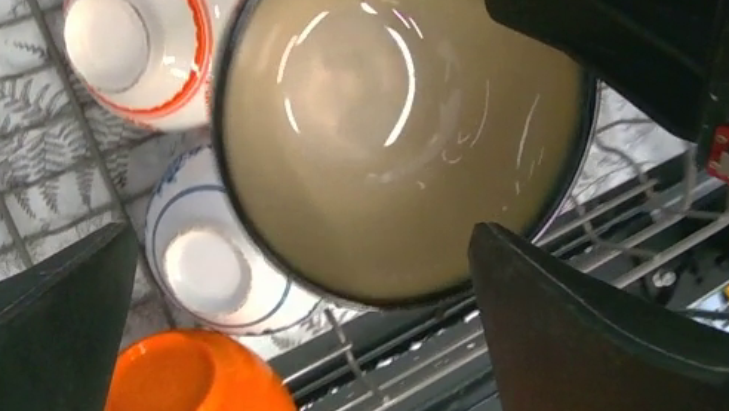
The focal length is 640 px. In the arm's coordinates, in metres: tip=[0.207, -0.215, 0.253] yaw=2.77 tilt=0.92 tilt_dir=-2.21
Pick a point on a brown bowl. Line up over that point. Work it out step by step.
Brown bowl: pixel (402, 114)
Where the gripper would land: (267, 213)
Gap right in the image ≈ 0.058 m
Gap up in the image ≈ 0.030 m
Image right, in the arm's axes = (cos(yaw), sin(yaw)) = (cos(2.77), sin(2.77)) = (-0.932, 0.363)
Image up, in the arm's axes = (-sin(yaw), cos(yaw)) = (-0.363, -0.932)
Move = gap right × image right + gap up × image up = 0.058 × (-0.932, 0.363) + 0.030 × (-0.363, -0.932) = (-0.065, -0.007) m
New position = tip + move = (0.207, -0.215) + (-0.065, -0.007) = (0.142, -0.222) m
Distance to move = √((-0.065)² + (-0.007)²) = 0.065 m
Lined up before moving (within 0.02 m)? 0.065 ≥ 0.02, so no
